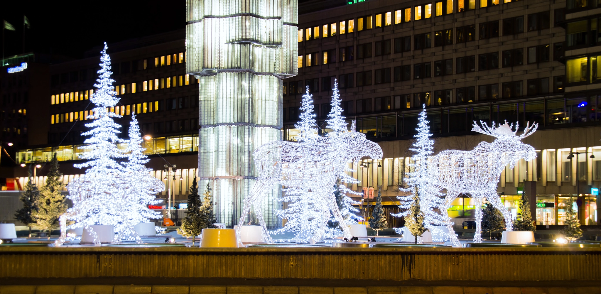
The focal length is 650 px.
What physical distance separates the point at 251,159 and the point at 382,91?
3123 centimetres

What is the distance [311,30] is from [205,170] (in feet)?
122

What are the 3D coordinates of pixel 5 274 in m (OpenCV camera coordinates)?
(-7.04, 3.05, 15.52)

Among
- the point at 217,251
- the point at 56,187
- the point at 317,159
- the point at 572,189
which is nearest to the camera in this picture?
the point at 217,251

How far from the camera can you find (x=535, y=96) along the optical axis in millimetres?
56812

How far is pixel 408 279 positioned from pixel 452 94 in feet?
160

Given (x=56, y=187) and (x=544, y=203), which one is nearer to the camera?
(x=56, y=187)

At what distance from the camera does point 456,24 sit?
61.1 meters

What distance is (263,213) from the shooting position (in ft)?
124

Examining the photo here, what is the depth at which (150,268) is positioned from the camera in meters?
15.4

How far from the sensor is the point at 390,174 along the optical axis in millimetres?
64438

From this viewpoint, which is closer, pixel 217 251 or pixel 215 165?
pixel 217 251

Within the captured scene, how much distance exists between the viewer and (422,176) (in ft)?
144

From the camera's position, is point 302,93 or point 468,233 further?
point 302,93

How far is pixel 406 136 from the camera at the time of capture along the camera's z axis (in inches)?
2504

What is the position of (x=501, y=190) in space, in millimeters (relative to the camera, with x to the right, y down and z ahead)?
(18025, 3873, 58188)

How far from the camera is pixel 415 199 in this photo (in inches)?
1154

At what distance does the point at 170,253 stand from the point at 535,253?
8756 mm

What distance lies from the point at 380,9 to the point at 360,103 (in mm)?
9796

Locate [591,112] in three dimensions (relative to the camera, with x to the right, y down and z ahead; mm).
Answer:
(23269, -2760, 52062)

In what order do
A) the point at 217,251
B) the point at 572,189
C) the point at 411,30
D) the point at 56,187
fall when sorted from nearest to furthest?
the point at 217,251
the point at 56,187
the point at 572,189
the point at 411,30

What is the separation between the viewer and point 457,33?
6128 centimetres

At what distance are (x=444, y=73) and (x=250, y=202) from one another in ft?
135
